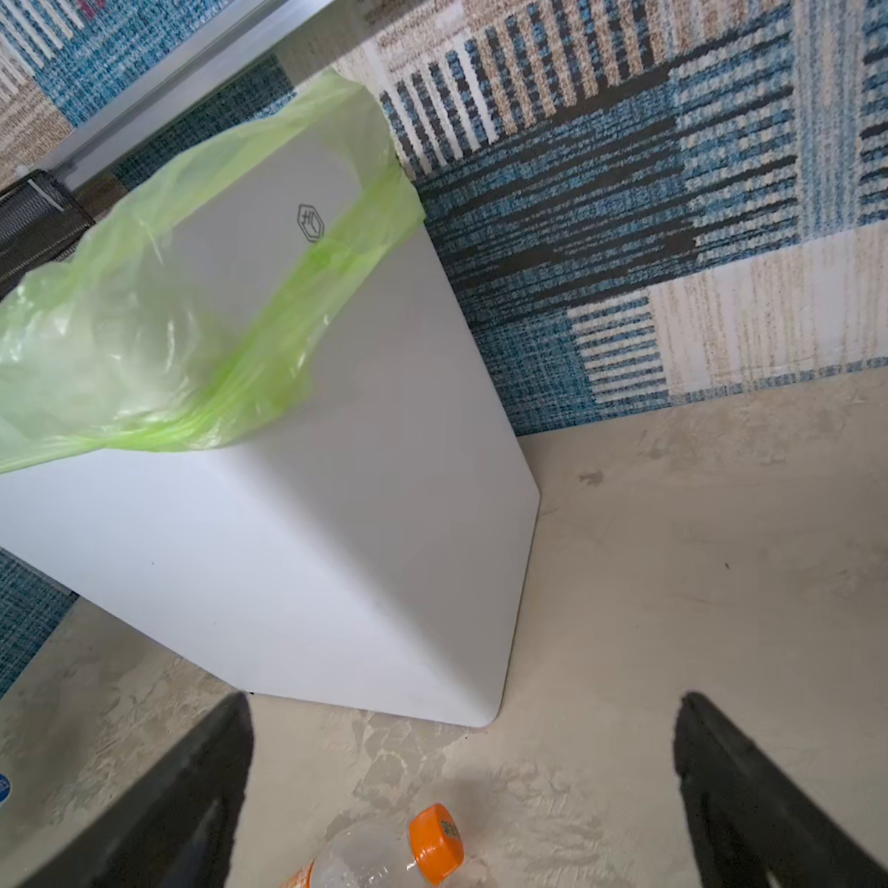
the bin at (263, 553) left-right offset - 3.4 in left
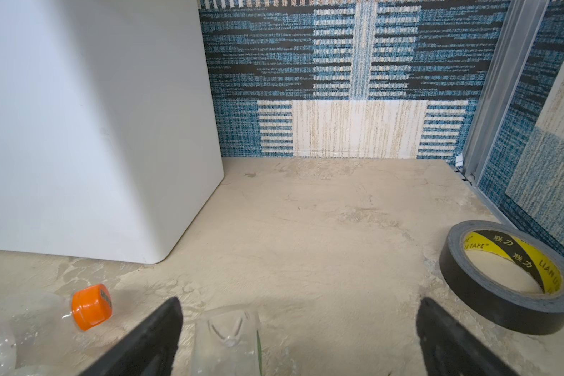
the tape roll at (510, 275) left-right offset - 8.9 in right
